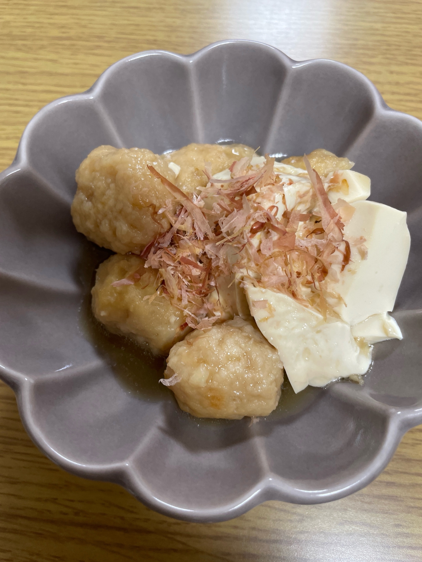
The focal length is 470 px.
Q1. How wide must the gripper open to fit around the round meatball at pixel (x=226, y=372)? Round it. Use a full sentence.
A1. A grasp on the round meatball at pixel (x=226, y=372) requires a jaw opening of about 4 cm.

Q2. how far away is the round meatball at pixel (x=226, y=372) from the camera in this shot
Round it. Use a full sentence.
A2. From the lens, the round meatball at pixel (x=226, y=372) is about 15 cm away.

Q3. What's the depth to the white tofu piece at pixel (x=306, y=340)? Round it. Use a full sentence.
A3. From the lens, the white tofu piece at pixel (x=306, y=340) is about 16 cm away.

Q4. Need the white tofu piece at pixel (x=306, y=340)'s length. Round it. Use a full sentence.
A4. The object referred to as the white tofu piece at pixel (x=306, y=340) is roughly 5 cm long.

